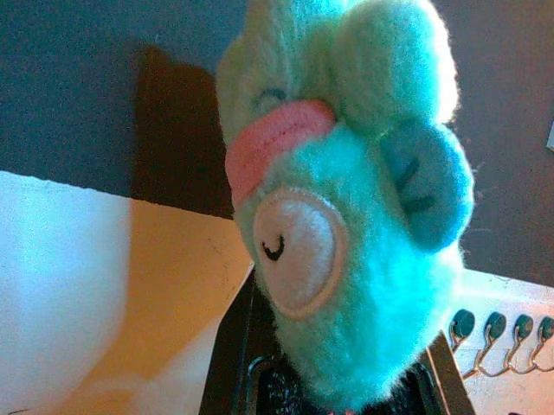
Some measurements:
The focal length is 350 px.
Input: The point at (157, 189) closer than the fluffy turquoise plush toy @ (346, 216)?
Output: no
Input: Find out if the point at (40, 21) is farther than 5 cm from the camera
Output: yes
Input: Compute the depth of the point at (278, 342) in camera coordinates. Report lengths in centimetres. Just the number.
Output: 6.4
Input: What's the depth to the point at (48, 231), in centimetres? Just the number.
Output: 9.4
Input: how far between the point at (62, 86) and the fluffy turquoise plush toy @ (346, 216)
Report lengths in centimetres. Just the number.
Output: 8.5
